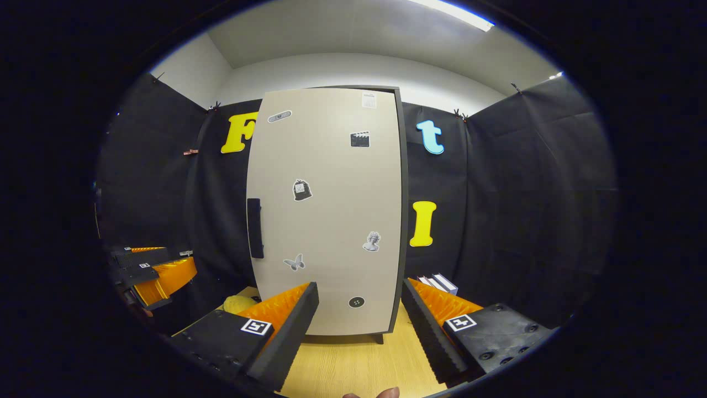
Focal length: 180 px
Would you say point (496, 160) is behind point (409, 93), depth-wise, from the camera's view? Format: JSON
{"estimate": false}
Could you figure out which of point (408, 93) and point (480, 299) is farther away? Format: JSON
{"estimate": "point (408, 93)"}
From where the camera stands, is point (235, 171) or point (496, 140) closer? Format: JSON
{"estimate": "point (496, 140)"}
